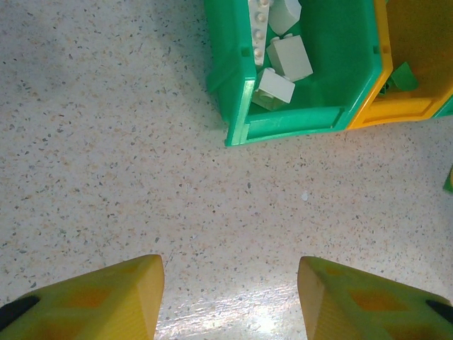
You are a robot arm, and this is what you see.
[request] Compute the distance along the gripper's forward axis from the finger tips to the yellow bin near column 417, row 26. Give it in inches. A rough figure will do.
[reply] Around 10 in.
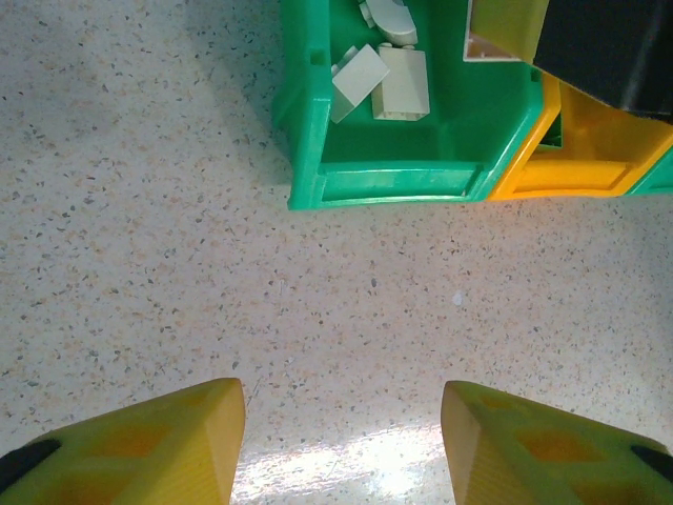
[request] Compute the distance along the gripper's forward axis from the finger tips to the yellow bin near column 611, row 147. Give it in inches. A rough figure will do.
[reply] Around 9 in.
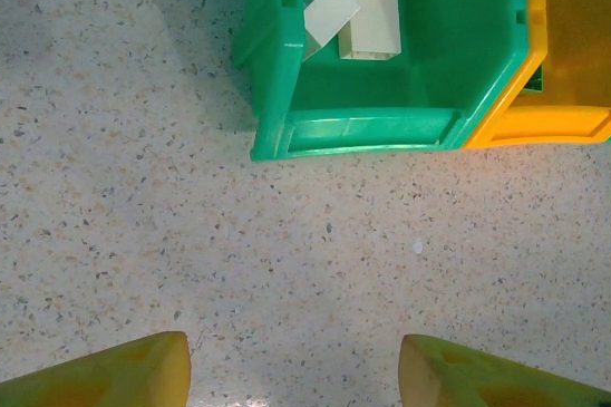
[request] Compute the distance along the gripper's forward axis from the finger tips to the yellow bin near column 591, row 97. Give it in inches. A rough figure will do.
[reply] Around 9 in.
